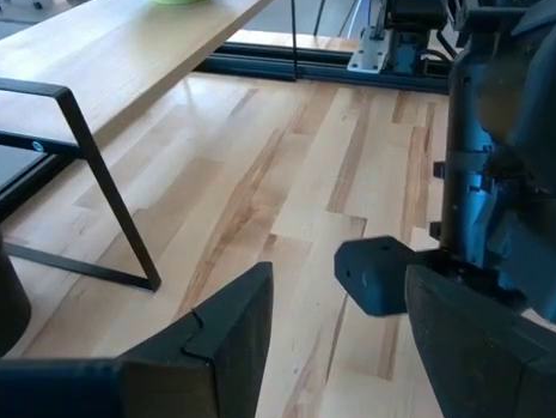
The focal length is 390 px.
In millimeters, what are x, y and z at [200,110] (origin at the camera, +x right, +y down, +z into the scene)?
(-108, -138, 553)

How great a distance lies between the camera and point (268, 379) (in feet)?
0.90

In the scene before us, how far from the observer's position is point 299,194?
0.41 metres

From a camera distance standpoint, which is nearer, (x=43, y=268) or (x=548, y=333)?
(x=548, y=333)

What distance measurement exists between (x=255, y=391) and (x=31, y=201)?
1.435 ft

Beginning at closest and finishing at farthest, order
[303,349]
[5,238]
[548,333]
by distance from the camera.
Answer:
[548,333] < [303,349] < [5,238]

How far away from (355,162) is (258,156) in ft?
0.38

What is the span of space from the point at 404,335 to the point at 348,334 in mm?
43

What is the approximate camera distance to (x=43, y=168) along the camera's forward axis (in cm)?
45.8

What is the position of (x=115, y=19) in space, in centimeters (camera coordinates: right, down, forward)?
(-16.5, -19.3, 40.5)

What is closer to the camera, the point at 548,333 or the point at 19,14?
the point at 548,333

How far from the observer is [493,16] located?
166mm

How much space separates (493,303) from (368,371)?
216 mm

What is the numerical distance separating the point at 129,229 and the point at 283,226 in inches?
5.74

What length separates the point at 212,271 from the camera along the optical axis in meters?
0.35

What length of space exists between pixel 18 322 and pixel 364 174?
344mm

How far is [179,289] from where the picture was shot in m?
0.34

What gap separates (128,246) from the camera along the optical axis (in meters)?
0.38

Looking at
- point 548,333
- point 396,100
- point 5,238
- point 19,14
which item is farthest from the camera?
point 19,14

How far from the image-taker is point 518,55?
0.482 feet

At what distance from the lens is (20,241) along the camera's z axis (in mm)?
392

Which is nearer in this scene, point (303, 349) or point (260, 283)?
point (260, 283)

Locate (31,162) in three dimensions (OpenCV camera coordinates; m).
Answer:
(-0.286, -0.054, 0.468)
